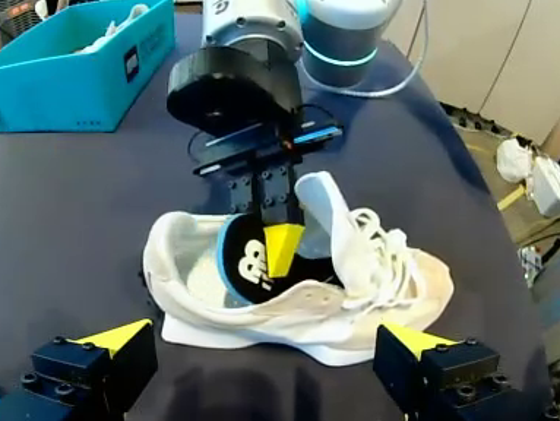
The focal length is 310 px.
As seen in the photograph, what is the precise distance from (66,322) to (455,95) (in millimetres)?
2658

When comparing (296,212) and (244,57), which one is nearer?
(244,57)

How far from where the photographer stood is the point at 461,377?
0.211 ft

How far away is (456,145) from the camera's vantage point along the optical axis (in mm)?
535

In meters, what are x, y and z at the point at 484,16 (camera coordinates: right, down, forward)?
(1.473, -1.365, 1.510)

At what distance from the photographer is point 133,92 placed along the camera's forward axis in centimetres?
47.1

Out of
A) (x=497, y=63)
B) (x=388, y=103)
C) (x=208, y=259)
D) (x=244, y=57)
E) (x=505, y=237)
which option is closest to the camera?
(x=244, y=57)

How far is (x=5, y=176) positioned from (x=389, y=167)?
0.608m

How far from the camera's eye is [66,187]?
345mm

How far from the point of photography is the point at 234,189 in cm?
24.5

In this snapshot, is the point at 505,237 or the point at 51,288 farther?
the point at 505,237

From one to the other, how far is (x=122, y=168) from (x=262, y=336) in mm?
295

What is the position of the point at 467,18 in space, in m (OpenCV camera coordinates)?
(1.334, -1.342, 1.566)

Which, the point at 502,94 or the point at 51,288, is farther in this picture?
the point at 502,94

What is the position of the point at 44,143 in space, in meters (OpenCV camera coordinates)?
(-0.386, -0.110, 0.392)

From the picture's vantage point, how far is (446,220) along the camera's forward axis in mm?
399

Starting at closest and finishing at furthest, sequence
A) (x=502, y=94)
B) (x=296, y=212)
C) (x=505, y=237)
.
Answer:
(x=296, y=212)
(x=505, y=237)
(x=502, y=94)

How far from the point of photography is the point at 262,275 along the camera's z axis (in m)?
0.208

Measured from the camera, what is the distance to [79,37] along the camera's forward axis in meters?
0.590

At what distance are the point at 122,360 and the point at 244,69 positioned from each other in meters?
0.171

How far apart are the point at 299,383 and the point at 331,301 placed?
0.356 ft

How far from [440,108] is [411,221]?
0.397 metres

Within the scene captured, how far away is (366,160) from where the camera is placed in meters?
0.455
